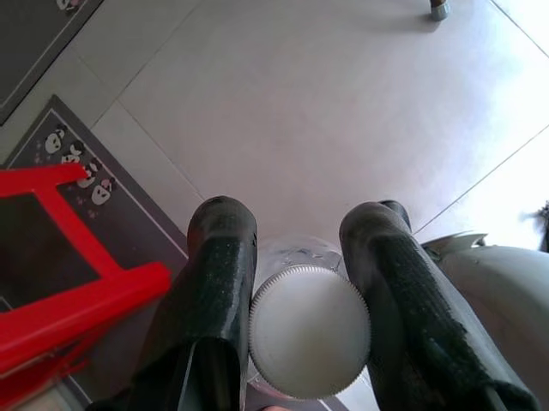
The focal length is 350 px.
<question>Could you estimate how far the tiled floor at <327, 110> is from the camera? (in meters)</question>
<answer>Approx. 0.633 m.</answer>
<question>Estimate the real-world distance between the tiled floor at <327, 110> and the spot at <479, 108>. (in meters)</question>
<answer>Approx. 0.255 m.</answer>
<question>What is the Euclidean distance between the printed mat at <101, 192> and the white ribbed cap at <309, 330>? (in meters)</question>
<answer>Approx. 0.758 m.</answer>
<question>the printed mat at <101, 192> vs the spot at <535, 240>, which is further away</question>
<answer>The printed mat at <101, 192>.</answer>
<question>Determine whether the spot at <186, 179> or the white ribbed cap at <309, 330> is closer to the camera.</question>
<answer>The white ribbed cap at <309, 330>.</answer>
<question>Which one is less deep in the scene, the spot at <68, 384> or the spot at <76, 300>?</question>
<answer>The spot at <76, 300>.</answer>
<question>Determine whether the spot at <479, 108> is positioned at a distance of less than 0.32 m from the camera. Answer yes or no.</question>
<answer>No.</answer>
<question>What's the range from the camera to the spot at <336, 80>? (in meters)</question>
<answer>Approx. 0.622 m.</answer>
